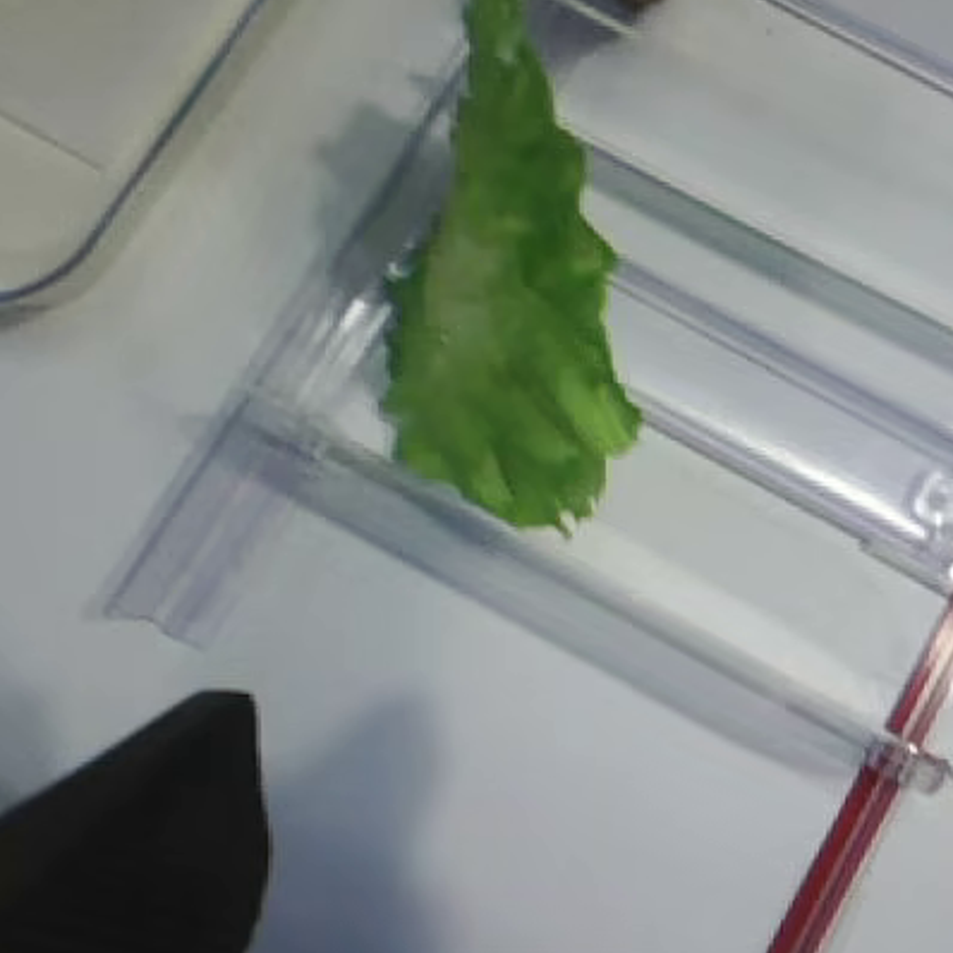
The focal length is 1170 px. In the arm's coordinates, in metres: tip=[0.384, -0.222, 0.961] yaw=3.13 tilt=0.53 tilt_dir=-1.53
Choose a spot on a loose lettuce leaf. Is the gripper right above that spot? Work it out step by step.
Loose lettuce leaf: pixel (508, 295)
Going straight down, the gripper lands at: (652, 723)
Offset right in the picture ≈ -0.026 m
Offset up in the picture ≈ 0.081 m
Picture right, in the arm's axes = (cos(yaw), sin(yaw)) = (cos(3.13), sin(3.13)) = (-1.000, 0.012)
Picture up, in the arm's axes = (-sin(yaw), cos(yaw)) = (-0.012, -1.000)
Move = offset right × picture right + offset up × picture up = -0.026 × (-1.000, 0.012) + 0.081 × (-0.012, -1.000) = (0.025, -0.081) m
Target = tip + move = (0.384, -0.222) + (0.025, -0.081) = (0.409, -0.303) m
Length of the move = √(0.025² + (-0.081)²) = 0.085 m
Lined up (within 0.02 m)? 0.085 ≥ 0.02, so no
